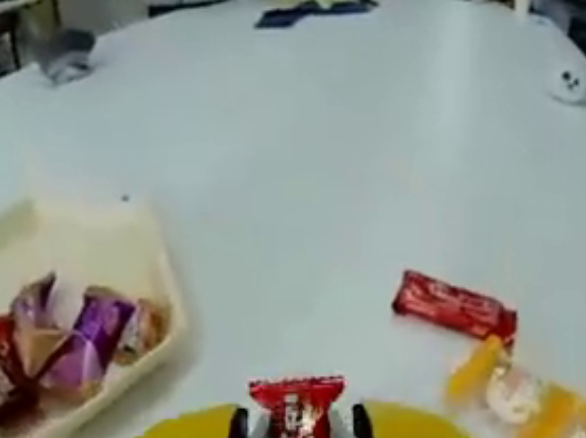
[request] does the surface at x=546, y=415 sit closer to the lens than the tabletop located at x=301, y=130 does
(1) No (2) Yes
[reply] (2)
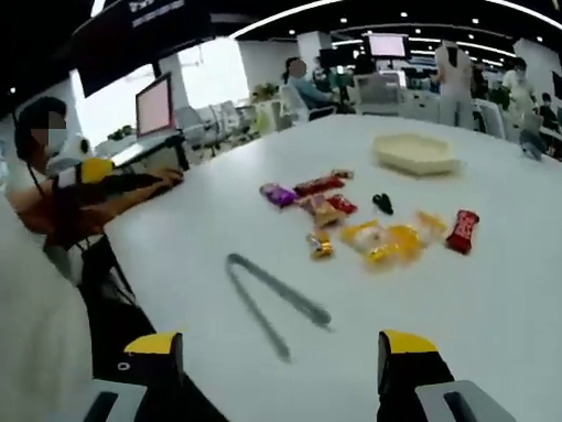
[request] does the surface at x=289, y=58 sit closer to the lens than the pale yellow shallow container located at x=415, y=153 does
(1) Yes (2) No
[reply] (2)
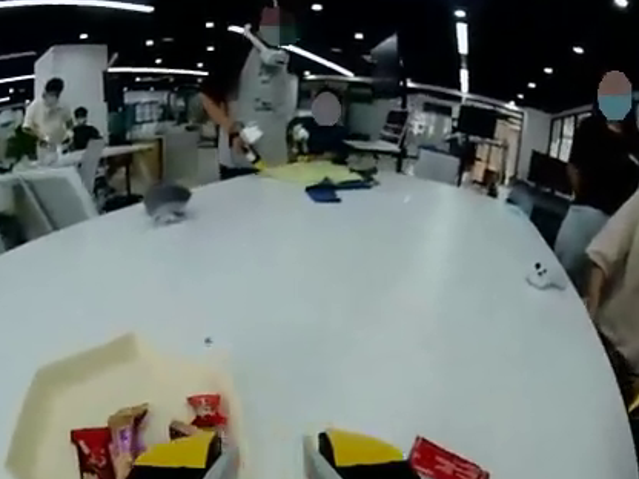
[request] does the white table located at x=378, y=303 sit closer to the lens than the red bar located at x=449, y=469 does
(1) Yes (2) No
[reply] (2)
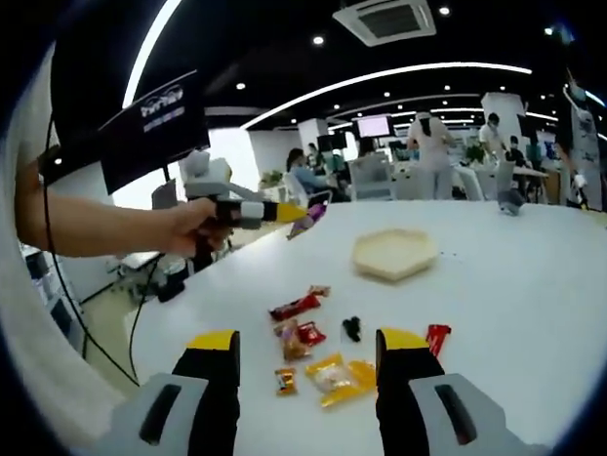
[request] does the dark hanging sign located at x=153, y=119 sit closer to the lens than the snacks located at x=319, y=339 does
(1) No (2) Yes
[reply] (1)
